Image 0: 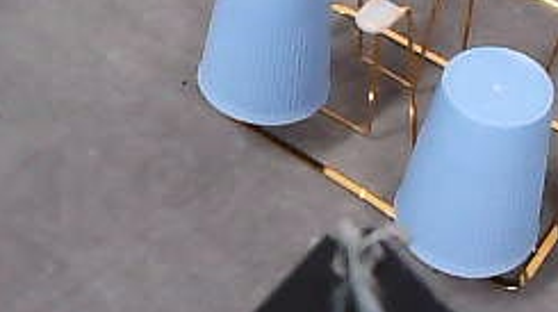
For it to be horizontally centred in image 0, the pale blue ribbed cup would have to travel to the left.
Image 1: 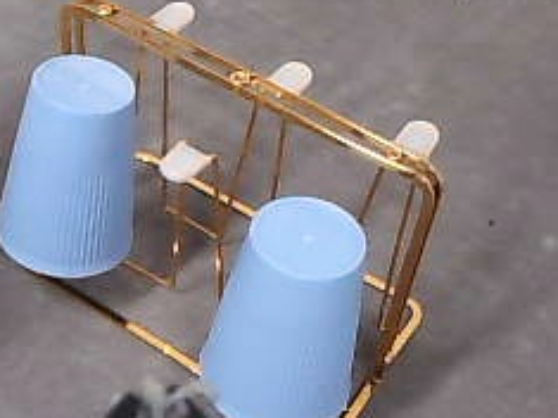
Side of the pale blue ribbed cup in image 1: left.
